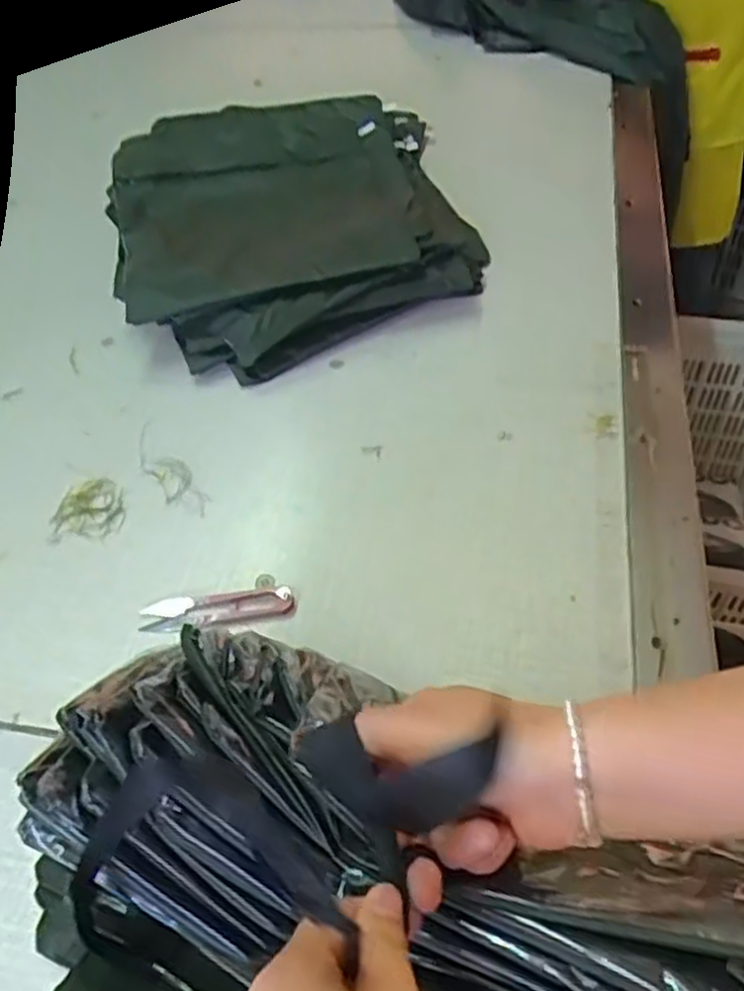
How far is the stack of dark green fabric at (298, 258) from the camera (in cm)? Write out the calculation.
Opposite edges: (117, 249), (488, 251)
Actual span ≈ 37.4 cm
Apparent span = sqrt((488 - 117)^2 + (251 - 249)^2) = 371 px
Focal length ≈ 770 px
Depth = focal length * actual span / apparent span = 770 * 37.4 / 371 = 77.6 cm
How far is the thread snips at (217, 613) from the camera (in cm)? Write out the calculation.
Opposite edges: (142, 619), (296, 602)
Actual span ≈ 10.5 cm
Apparent span = sqrt((296 - 142)^2 + (619 - 602)^2) = 155 px
Depth = focal length * actual span / apparent span = 770 * 10.5 / 155 = 52.2 cm
